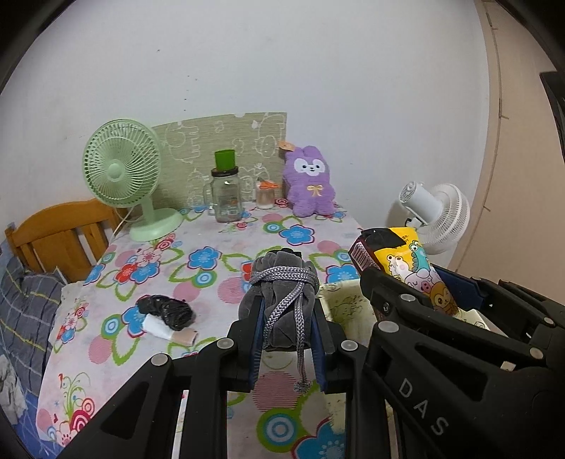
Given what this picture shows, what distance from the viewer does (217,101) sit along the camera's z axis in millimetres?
498

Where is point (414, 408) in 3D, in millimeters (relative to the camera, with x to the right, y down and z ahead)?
(34, 42, 37)

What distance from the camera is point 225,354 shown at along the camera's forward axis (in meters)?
0.071

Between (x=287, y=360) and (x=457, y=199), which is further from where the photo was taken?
(x=457, y=199)

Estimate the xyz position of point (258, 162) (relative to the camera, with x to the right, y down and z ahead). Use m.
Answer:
(-0.082, -0.257, 0.630)

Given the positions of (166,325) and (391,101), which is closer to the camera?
(166,325)

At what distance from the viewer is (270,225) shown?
549 mm

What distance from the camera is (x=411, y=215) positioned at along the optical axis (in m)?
0.679

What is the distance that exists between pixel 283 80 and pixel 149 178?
455 millimetres

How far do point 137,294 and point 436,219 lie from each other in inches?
34.80

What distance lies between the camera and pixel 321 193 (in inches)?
22.45

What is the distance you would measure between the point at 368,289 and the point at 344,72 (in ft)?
2.302

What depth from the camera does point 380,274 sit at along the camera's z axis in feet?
0.357

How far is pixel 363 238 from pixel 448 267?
1378mm

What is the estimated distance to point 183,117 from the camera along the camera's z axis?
499 millimetres

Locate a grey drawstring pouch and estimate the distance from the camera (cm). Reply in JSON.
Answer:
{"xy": [283, 282], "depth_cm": 11.3}

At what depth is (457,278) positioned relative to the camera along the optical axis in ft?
0.328

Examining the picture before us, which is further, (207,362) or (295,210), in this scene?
(295,210)
